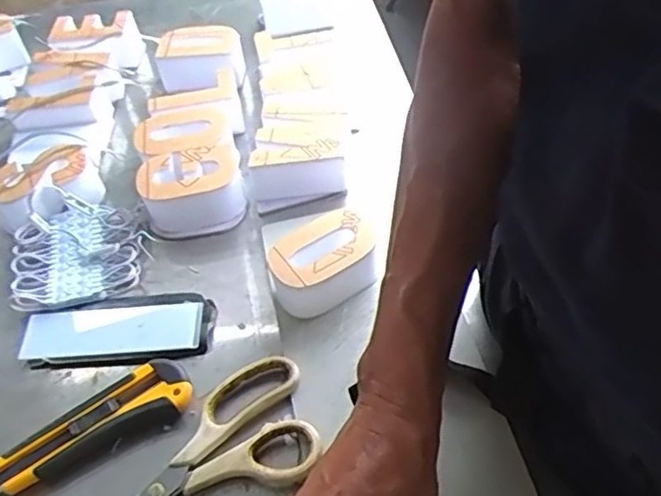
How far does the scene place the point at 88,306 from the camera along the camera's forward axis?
1.687ft

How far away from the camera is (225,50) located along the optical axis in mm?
670

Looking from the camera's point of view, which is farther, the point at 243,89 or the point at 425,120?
the point at 243,89

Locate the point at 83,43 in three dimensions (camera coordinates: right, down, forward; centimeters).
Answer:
(-26.3, -21.8, 69.9)

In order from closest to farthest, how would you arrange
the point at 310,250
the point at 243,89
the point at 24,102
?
the point at 310,250 < the point at 24,102 < the point at 243,89

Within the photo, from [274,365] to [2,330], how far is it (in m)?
0.23

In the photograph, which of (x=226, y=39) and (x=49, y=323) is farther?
(x=226, y=39)

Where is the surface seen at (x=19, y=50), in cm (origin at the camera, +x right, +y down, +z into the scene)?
(-34.8, -22.1, 73.7)

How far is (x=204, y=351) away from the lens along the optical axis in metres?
0.49

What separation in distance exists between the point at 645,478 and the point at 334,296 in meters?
0.27

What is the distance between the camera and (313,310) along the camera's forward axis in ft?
1.64

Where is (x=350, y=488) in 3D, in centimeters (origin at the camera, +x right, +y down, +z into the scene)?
(1.0, 12.2, 32.7)

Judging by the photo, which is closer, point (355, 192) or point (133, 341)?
point (133, 341)

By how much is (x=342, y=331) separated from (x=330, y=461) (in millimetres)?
151

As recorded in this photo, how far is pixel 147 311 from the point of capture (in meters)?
0.51

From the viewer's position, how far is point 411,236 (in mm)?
360

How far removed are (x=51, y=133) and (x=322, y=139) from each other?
0.873 ft

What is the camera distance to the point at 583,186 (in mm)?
263

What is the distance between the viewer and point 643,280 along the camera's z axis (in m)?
0.24

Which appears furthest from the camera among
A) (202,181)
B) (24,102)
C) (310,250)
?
(24,102)

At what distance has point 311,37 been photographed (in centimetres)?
67.6

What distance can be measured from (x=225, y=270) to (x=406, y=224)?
0.732ft

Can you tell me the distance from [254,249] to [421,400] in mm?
250
